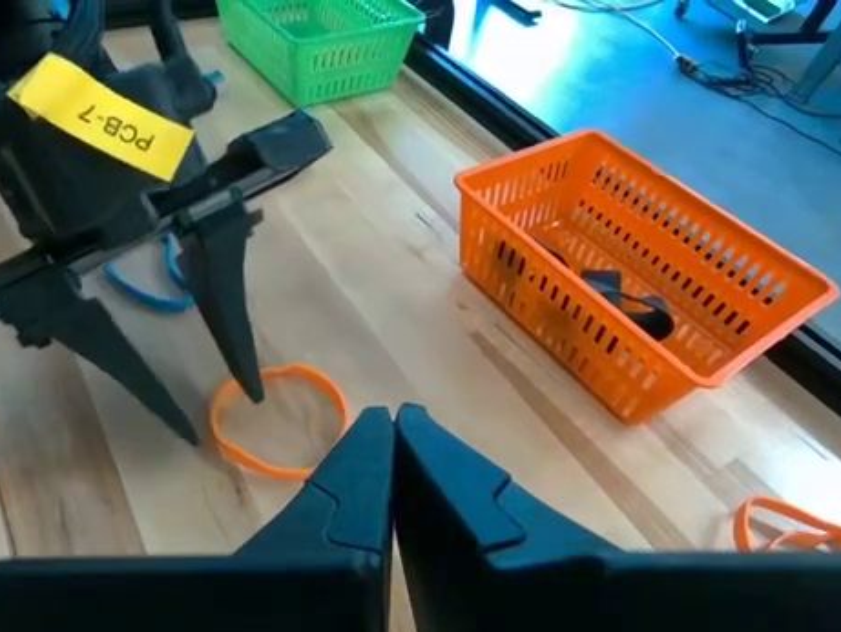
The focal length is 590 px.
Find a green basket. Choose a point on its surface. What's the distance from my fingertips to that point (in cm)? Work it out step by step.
Where the fingertips would meet: pixel (399, 429), depth ≈ 10.9 cm
Green basket: pixel (323, 46), depth ≈ 40.2 cm
Forward = object depth − fingertip depth = 40.2 − 10.9 = 29.3 cm
Right of the fingertips ≈ -2.3 cm
Down from the fingertips ≈ -21.0 cm
Total distance = √(forward² + right² + down²) = √(29.3² + (-2.3)² + (-21.0)²) = 36.1 cm
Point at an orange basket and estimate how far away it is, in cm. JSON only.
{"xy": [571, 198], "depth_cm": 36.0}
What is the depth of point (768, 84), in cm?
245.2
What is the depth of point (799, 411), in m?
0.293
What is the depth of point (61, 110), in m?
0.150
